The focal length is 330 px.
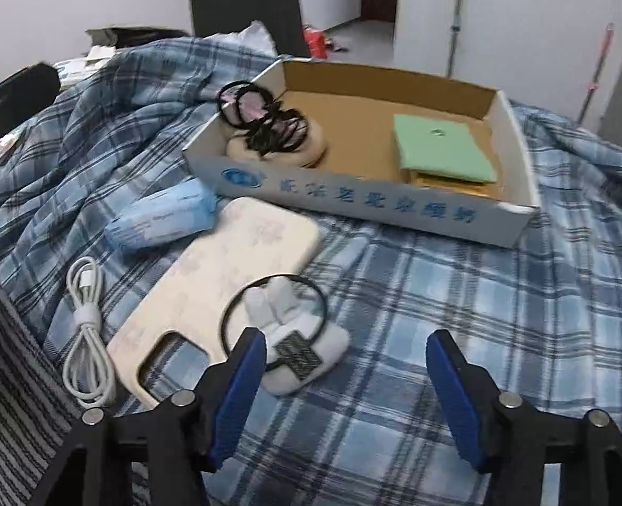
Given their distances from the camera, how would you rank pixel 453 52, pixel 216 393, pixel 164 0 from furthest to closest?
pixel 164 0 > pixel 453 52 > pixel 216 393

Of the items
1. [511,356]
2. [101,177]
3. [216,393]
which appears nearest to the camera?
[216,393]

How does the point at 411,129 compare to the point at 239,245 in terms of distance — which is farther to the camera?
the point at 411,129

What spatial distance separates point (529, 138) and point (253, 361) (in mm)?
349

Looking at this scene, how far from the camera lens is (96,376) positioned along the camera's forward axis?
15.4cm

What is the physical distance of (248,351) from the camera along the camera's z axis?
101 millimetres

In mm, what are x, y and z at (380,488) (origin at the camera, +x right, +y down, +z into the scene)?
(28, 107, 117)

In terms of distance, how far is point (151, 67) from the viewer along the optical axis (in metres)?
0.297

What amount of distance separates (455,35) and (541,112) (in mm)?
964

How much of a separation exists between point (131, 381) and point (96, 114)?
30.9 centimetres

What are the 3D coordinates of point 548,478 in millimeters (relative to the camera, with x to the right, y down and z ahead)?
(115, 115, 101)

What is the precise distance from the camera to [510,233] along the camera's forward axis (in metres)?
0.180

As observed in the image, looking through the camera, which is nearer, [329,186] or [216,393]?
[216,393]

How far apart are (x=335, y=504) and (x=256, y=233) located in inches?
6.19

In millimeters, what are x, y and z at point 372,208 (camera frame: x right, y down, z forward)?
(38, -28, 201)

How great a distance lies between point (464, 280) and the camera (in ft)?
0.601

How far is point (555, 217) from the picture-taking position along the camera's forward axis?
0.691 feet

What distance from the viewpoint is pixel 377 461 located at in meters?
0.126

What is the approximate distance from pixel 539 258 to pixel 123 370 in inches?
10.63

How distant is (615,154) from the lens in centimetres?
20.6

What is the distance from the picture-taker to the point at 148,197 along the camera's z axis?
0.671 ft

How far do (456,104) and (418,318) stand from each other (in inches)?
9.59

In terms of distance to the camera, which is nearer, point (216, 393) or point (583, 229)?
point (216, 393)
